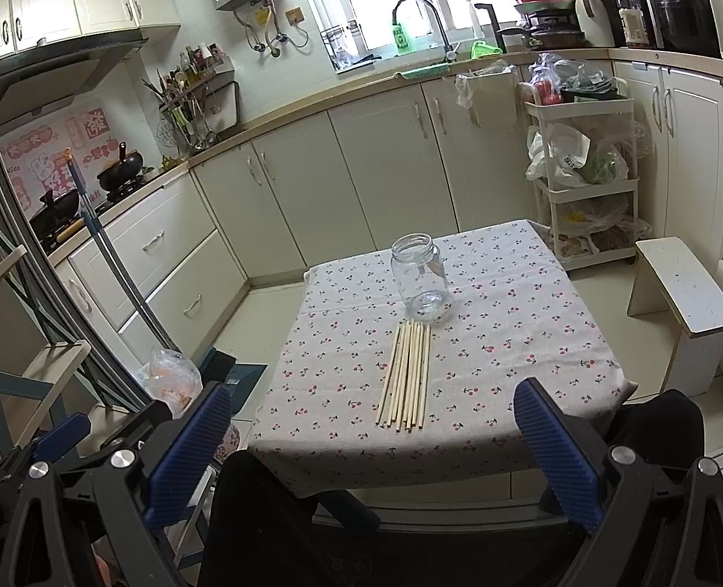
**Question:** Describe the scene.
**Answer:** A kitchen with pale cabinets surrounds a small table covered by a floral cloth. A clear glass jar and a bunch of thin wooden sticks are on the table. A white shelf cart full of bags stands near the counter, and two gripper jaws with blue pads are in the foreground.

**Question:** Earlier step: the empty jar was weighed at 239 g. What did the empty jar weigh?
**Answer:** 239 g

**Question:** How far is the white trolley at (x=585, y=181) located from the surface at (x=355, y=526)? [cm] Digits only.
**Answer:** 119

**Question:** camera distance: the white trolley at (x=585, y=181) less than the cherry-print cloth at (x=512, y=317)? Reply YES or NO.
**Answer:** NO.

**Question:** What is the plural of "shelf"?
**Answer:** Shelves

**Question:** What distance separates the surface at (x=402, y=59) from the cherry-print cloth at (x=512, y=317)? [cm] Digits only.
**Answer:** 156

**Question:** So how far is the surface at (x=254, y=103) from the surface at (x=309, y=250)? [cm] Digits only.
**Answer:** 96

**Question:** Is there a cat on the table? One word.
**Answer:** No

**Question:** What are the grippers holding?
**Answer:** Nothing

